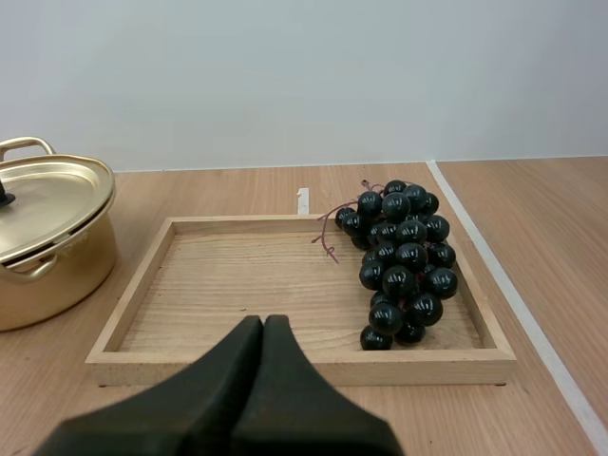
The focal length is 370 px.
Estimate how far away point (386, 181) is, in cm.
44.1
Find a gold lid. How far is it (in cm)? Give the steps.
Pixel: (60, 190)
Edge pixels: (12, 201), (107, 201)
Apparent span = 107 - 12 = 95 px
Physical span ≈ 7.2 cm
Distance from the camera = focal length * physical span / apparent span = 370 * 7.2 / 95 = 28.0 cm
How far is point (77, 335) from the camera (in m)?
0.270
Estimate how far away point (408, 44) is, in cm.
39.4
